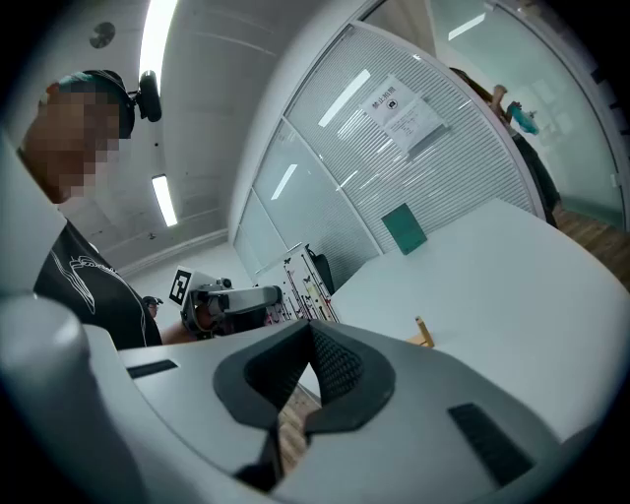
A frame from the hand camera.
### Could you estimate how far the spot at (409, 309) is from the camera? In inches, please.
14.8 inches

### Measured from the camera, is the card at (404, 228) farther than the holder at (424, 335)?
yes

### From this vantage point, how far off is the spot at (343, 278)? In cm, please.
153.8 centimetres

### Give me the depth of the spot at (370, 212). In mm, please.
1090 millimetres

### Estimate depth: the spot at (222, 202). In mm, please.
3119 millimetres

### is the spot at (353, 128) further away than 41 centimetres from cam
yes

